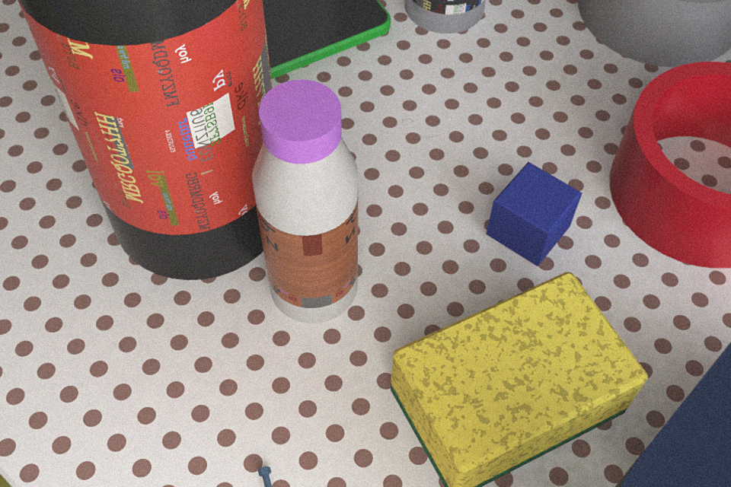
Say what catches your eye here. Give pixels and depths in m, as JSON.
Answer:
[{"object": "sponge", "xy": [514, 382], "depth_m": 0.356}, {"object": "bottle", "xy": [307, 202], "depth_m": 0.335}]

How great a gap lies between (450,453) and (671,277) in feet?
0.526

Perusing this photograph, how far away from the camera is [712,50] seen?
50.1 cm

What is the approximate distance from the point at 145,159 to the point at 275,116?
0.209 ft

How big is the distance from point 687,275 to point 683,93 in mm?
94

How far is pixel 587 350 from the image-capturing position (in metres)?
0.364

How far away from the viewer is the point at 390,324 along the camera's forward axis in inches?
16.24

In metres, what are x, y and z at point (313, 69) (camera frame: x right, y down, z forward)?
(-0.030, -0.100, 0.503)

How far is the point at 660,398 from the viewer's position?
0.393 m

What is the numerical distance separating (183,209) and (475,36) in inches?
9.06

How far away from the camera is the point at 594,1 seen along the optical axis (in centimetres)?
50.7

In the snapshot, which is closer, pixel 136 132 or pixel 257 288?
pixel 136 132

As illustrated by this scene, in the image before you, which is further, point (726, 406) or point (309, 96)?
point (309, 96)

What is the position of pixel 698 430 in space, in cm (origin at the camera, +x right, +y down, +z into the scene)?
(5.8, 3.3, 15.3)

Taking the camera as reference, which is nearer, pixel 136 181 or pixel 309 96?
pixel 309 96

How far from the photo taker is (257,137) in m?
0.371

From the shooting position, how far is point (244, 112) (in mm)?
351

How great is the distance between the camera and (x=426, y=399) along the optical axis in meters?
0.351
